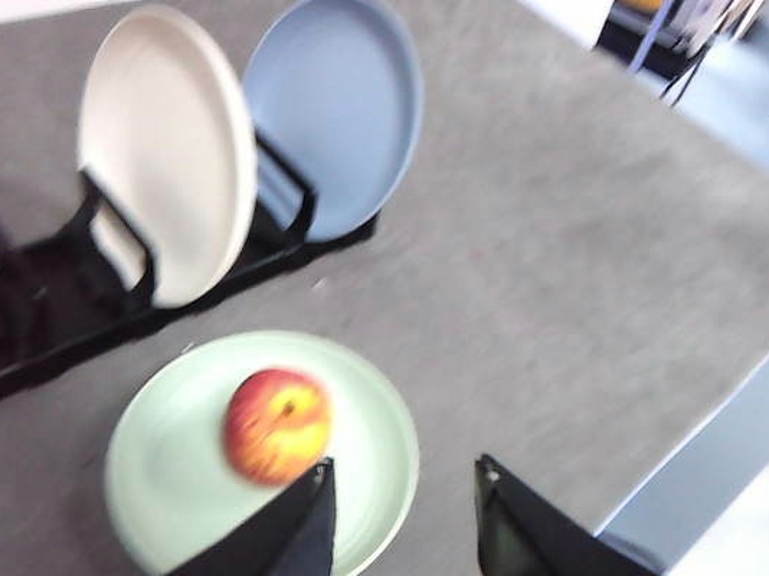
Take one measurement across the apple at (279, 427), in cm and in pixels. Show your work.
Physical size: about 7.0 cm
Opposite edges: (223, 427), (333, 427)
Size in the image = 333 - 223 = 110 px
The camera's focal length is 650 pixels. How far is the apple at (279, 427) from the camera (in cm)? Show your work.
Distance = focal length * physical size / size in the image = 650 * 7.0 / 110 = 41.4 cm
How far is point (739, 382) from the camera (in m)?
0.613
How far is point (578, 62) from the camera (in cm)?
92.9
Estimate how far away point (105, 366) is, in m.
0.486
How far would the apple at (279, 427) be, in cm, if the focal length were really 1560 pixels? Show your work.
Distance = focal length * physical size / size in the image = 1560 * 7.0 / 110 = 99.3 cm
